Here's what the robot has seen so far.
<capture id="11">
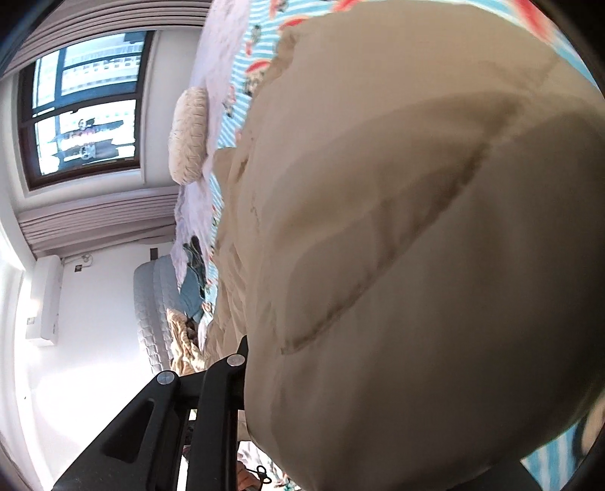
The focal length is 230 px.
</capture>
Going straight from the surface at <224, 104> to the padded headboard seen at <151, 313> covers one hundred fifty-one centimetres.
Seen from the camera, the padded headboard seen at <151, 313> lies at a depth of one hundred forty-one centimetres.
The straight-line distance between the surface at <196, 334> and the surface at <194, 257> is forty-five centimetres.
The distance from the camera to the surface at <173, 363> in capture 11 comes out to one hundred six centimetres.
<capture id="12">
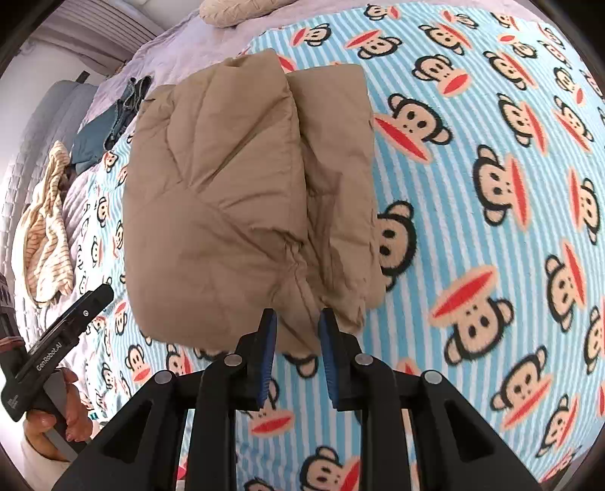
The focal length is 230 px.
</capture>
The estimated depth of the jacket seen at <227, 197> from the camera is fifteen centimetres.
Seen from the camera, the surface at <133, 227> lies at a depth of nineteen centimetres.
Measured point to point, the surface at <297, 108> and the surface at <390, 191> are eleven centimetres apart.
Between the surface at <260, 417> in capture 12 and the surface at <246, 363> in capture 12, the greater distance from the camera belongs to the surface at <260, 417> in capture 12.
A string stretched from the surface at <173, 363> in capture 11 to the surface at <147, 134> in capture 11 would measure one hundred sixty-nine centimetres.
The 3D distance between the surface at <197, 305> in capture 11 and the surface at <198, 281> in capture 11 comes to nineteen centimetres.
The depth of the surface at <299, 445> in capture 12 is nineteen centimetres.
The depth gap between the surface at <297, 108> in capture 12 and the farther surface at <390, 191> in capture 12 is four centimetres.
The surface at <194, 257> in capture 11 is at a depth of ninety-eight centimetres.
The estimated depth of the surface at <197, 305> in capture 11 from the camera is one hundred sixteen centimetres.
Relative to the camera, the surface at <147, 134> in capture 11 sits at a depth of one hundred thirty-nine centimetres.
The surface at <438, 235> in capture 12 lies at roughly eighteen centimetres from the camera.
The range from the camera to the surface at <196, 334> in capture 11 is one hundred thirteen centimetres.
